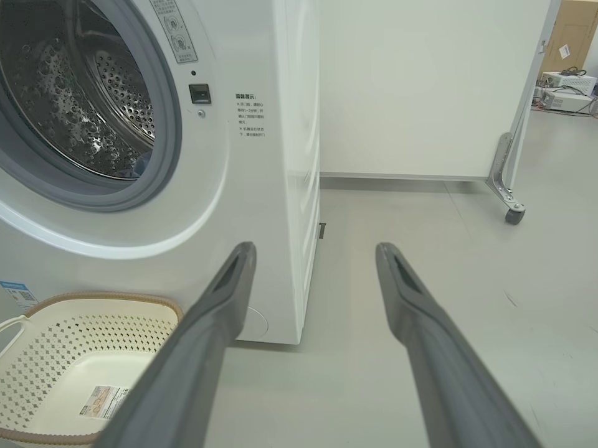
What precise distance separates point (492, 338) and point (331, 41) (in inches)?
34.14

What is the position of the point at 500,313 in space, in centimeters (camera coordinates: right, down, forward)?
(44.1, 19.6, 63.3)

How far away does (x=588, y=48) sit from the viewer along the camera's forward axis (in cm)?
286.0

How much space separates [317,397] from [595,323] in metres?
0.610

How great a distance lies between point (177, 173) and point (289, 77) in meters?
0.192

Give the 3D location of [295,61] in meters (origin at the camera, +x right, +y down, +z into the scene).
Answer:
(-0.004, -0.199, 0.385)

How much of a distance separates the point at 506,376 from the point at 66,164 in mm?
838

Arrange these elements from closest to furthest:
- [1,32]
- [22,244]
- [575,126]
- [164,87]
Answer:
[164,87]
[1,32]
[22,244]
[575,126]

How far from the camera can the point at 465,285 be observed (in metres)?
0.715

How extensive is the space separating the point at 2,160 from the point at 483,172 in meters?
1.213

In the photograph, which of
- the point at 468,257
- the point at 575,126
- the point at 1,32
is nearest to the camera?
the point at 1,32

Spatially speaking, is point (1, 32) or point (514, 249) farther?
point (514, 249)

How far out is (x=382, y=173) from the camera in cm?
107.8

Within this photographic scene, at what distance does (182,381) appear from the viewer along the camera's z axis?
0.059m

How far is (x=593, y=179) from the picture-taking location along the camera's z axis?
3.889ft

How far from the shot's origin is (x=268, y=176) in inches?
14.86

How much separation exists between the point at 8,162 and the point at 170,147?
0.871 ft

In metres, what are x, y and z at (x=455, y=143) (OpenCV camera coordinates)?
(0.510, -0.262, 0.992)

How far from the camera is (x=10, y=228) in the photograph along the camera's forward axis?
47.7cm

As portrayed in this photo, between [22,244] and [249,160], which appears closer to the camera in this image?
[249,160]

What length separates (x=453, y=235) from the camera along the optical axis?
895 mm

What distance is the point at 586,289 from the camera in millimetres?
677

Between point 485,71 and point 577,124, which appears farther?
point 577,124
